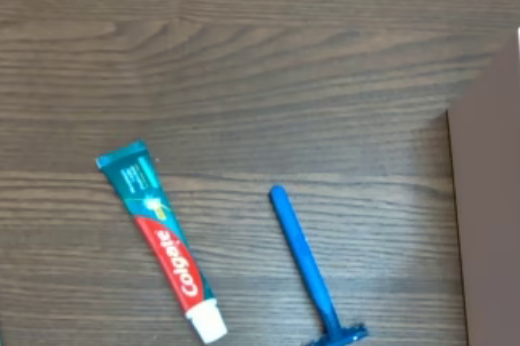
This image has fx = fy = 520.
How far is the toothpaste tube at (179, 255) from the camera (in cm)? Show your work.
Actual size ≈ 14.4 cm
Edges: (118, 150), (225, 334)
Size in the image = sqrt((225 - 118)^2 + (334 - 150)^2) = 213 px
Depth = focal length * actual size / size in the image = 520 * 14.4 / 213 = 35.2 cm
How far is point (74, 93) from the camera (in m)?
0.375
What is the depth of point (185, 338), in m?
0.331
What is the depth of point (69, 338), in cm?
32.8
